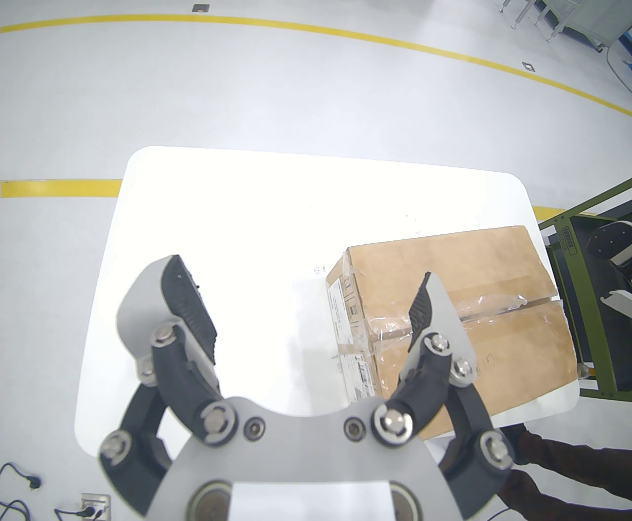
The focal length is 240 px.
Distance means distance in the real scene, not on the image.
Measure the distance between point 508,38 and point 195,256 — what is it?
3.604m

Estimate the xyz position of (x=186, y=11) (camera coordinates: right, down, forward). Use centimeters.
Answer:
(-88.0, -184.0, 155.6)

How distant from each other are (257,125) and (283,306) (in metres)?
1.262

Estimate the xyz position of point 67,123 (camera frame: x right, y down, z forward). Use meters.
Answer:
(-1.305, -0.762, 1.165)

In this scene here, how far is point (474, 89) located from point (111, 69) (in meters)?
2.539

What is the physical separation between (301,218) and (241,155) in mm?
205

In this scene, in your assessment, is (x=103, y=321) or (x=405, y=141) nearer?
(x=103, y=321)

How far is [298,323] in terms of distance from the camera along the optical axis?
438 millimetres

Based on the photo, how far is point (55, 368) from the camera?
84.1 cm

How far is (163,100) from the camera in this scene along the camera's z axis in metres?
1.288

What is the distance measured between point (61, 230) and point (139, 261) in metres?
1.007

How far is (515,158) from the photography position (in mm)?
1558

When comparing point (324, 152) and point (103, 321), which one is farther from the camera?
point (324, 152)

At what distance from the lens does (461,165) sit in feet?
4.786

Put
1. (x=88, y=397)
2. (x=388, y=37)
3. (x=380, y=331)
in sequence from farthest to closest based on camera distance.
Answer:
(x=388, y=37)
(x=88, y=397)
(x=380, y=331)

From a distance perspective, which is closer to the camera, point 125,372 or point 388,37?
point 125,372

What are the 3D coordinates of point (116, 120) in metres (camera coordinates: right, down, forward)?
(-1.046, -0.785, 1.213)

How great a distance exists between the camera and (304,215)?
1.652 feet

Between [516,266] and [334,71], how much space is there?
178.9 centimetres

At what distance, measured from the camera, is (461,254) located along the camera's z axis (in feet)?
1.093

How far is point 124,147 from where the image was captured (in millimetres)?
1170

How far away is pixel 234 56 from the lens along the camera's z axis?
146.5 cm

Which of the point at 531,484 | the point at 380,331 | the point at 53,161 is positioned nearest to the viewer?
the point at 380,331
